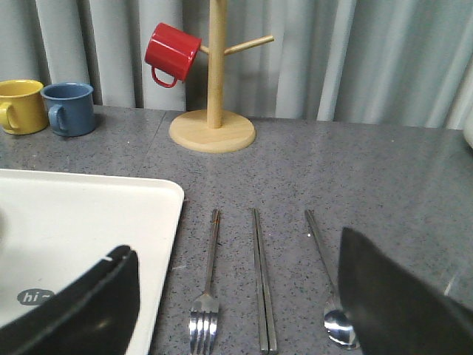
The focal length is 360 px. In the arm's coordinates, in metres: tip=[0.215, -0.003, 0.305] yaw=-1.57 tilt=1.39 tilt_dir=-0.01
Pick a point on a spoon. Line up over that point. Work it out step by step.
Spoon: at (341, 330)
Where the gripper would land: below the picture
Error right in the picture ≈ 0.092 m
Error up in the picture ≈ 0.119 m
Picture right, in the arm's axes = (cos(yaw), sin(yaw)) = (cos(-1.57), sin(-1.57)) = (0.001, -1.000)
Picture up, in the arm's axes = (-sin(yaw), cos(yaw)) = (1.000, 0.001)
Move = error right × picture right + error up × picture up = 0.092 × (0.001, -1.000) + 0.119 × (1.000, 0.001) = (0.119, -0.092) m
Target = tip + move = (0.215, -0.003) + (0.119, -0.092) = (0.334, -0.095) m
Length of the move = √(0.119² + (-0.092)²) = 0.150 m
Lined up before moving (within 0.02 m)? 0.150 ≥ 0.02, so no
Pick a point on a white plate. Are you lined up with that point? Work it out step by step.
White plate: at (63, 220)
Where the gripper would land: below the picture
Error right in the picture ≈ -0.196 m
Error up in the picture ≈ 0.246 m
Picture right, in the arm's axes = (cos(yaw), sin(yaw)) = (cos(-1.57), sin(-1.57)) = (0.001, -1.000)
Picture up, in the arm's axes = (-sin(yaw), cos(yaw)) = (1.000, 0.001)
Move = error right × picture right + error up × picture up = -0.196 × (0.001, -1.000) + 0.246 × (1.000, 0.001) = (0.246, 0.196) m
Target = tip + move = (0.215, -0.003) + (0.246, 0.196) = (0.461, 0.193) m
Length of the move = √(0.246² + 0.196²) = 0.315 m
Lined up (within 0.02 m)? 0.315 ≥ 0.02, so no
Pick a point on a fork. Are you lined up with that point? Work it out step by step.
Fork: at (204, 310)
Where the gripper would land: below the picture
Error right in the picture ≈ -0.028 m
Error up in the picture ≈ 0.133 m
Picture right, in the arm's axes = (cos(yaw), sin(yaw)) = (cos(-1.57), sin(-1.57)) = (0.001, -1.000)
Picture up, in the arm's axes = (-sin(yaw), cos(yaw)) = (1.000, 0.001)
Move = error right × picture right + error up × picture up = -0.028 × (0.001, -1.000) + 0.133 × (1.000, 0.001) = (0.133, 0.028) m
Target = tip + move = (0.215, -0.003) + (0.133, 0.028) = (0.348, 0.025) m
Length of the move = √(0.133² + 0.028²) = 0.136 m
Lined up (within 0.02 m)? 0.136 ≥ 0.02, so no
